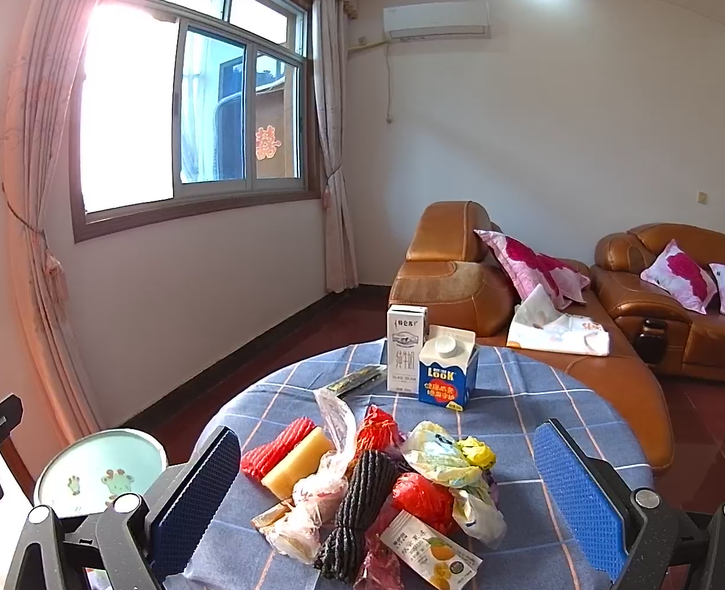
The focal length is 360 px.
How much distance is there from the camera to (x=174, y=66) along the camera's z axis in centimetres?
131.3

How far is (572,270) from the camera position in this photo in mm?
1814

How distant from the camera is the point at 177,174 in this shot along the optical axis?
1489 mm

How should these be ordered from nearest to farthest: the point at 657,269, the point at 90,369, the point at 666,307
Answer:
the point at 90,369 → the point at 666,307 → the point at 657,269

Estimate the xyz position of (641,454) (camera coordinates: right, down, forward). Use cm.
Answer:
(35.4, 19.5, 32.5)

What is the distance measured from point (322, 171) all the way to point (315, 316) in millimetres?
1084

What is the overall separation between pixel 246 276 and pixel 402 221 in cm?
135.8

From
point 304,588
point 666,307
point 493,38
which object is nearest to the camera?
point 304,588

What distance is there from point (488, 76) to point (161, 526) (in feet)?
9.593

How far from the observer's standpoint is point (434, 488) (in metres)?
0.269

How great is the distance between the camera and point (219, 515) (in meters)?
0.300

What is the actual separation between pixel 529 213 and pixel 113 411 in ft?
9.124

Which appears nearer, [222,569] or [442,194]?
[222,569]

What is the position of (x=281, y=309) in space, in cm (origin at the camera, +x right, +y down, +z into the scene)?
(-52.5, 9.1, 232.1)

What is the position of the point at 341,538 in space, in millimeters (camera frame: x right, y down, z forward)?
(-19, 193, 241)

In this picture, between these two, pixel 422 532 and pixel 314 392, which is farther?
pixel 314 392

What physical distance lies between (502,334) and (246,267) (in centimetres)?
139.5

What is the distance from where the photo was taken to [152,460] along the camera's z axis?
429 mm

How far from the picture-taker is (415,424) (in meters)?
0.464

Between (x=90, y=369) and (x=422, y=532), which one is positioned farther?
(x=90, y=369)

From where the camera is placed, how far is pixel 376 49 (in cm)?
248.7

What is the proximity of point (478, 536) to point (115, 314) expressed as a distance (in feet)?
4.760

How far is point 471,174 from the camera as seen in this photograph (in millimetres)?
2512
